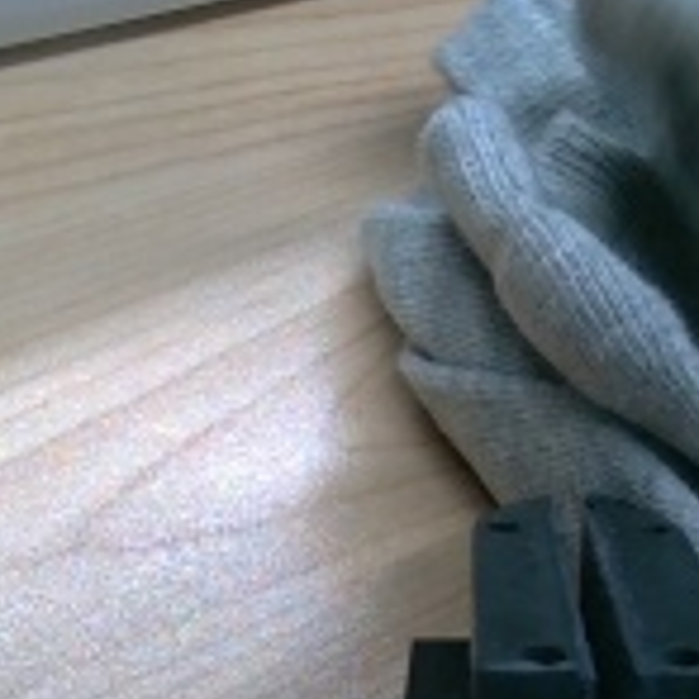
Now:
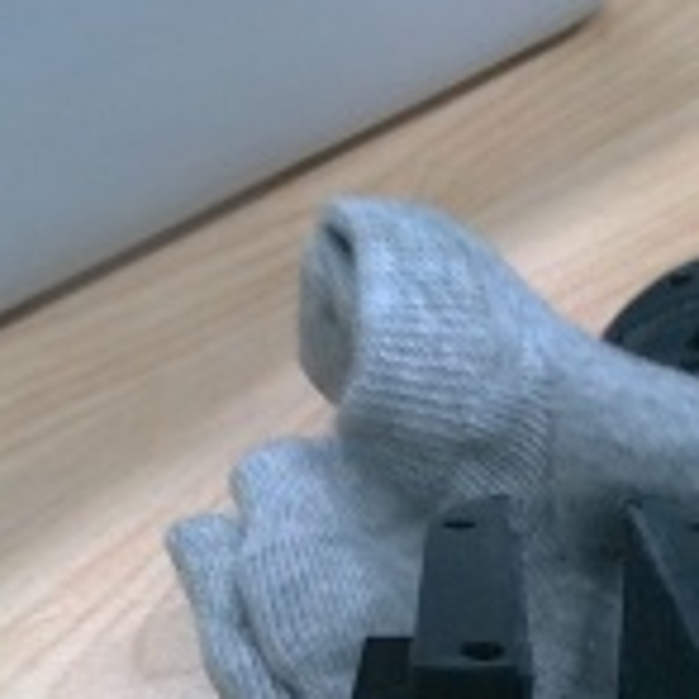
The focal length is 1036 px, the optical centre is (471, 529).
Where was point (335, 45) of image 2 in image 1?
out of view
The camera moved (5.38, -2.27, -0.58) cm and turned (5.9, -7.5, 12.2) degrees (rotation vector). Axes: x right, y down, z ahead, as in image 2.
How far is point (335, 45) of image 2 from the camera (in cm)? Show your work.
Same point in image 1: out of view, so can't triangulate
Depth by eye ≈ 19.0 cm
